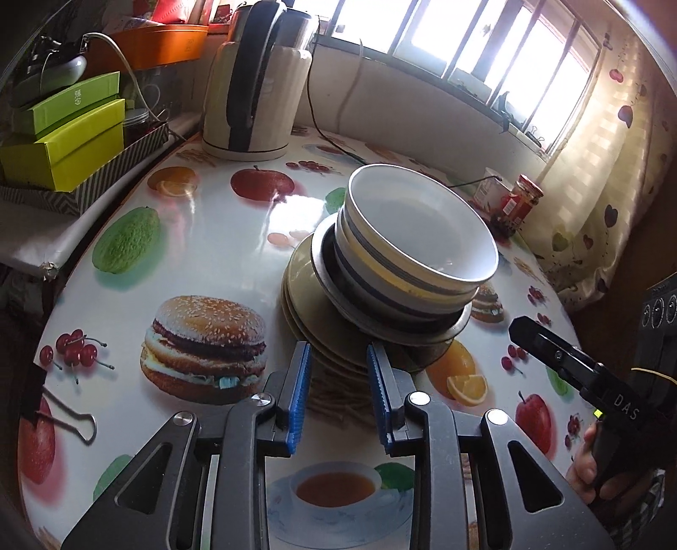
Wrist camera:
Is the distance from the camera to the spot at pixel [490, 125] smaller than the distance from the camera to the spot at pixel [196, 393]? Yes or no?
no
the spot at pixel [268, 258] or the spot at pixel [145, 396] nearer to camera
spot at pixel [145, 396]
Say how much deeper the spot at pixel [447, 154] sits than the spot at pixel [507, 390]. Give it in centimetres.
34.9
